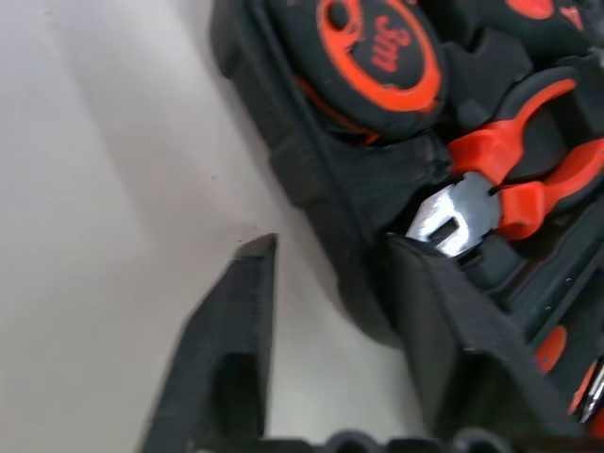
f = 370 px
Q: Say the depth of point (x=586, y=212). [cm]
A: Around 13.6 cm.
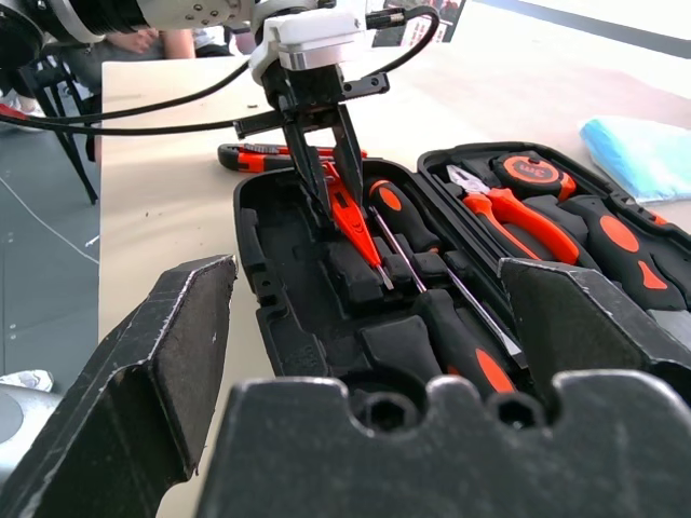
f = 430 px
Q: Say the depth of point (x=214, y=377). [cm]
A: Around 8.1 cm.
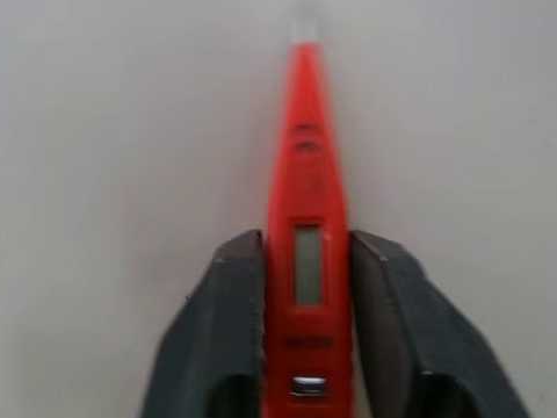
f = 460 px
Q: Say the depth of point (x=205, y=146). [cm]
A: Around 11.0 cm.
